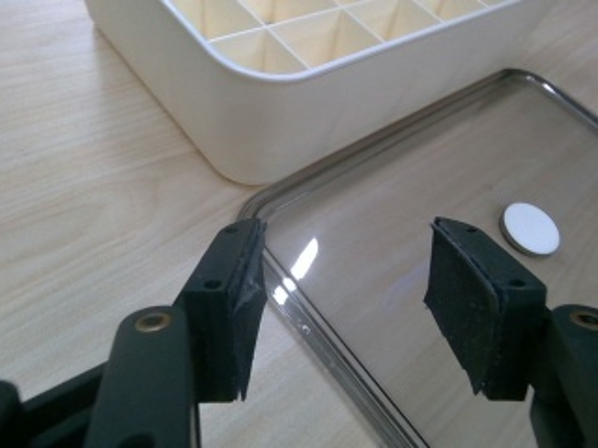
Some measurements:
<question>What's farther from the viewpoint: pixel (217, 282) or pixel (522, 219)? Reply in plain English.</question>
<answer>It would be pixel (522, 219).</answer>
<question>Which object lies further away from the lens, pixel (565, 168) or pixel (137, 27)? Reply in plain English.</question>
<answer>Pixel (565, 168) is further away.</answer>
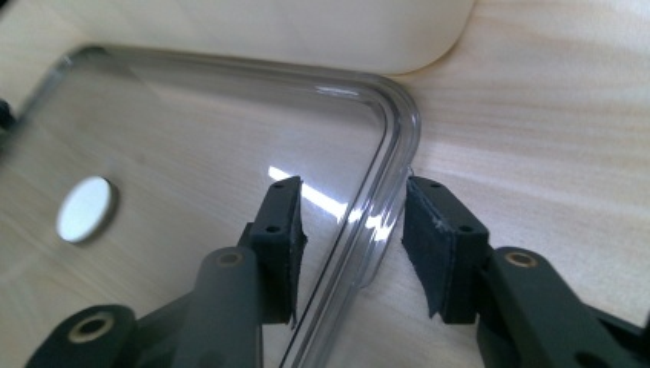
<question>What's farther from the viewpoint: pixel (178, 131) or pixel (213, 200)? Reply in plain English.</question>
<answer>It would be pixel (178, 131).</answer>
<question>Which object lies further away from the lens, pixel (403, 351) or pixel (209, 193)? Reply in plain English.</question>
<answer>Pixel (209, 193) is further away.</answer>
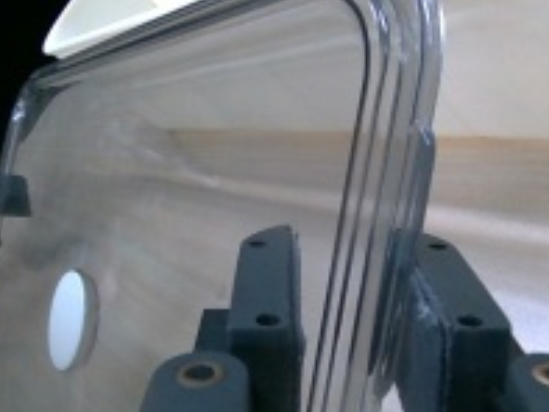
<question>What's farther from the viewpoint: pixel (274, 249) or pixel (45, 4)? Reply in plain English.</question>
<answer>It would be pixel (45, 4).</answer>
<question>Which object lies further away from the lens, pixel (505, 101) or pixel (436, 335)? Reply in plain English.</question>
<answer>Pixel (505, 101) is further away.</answer>
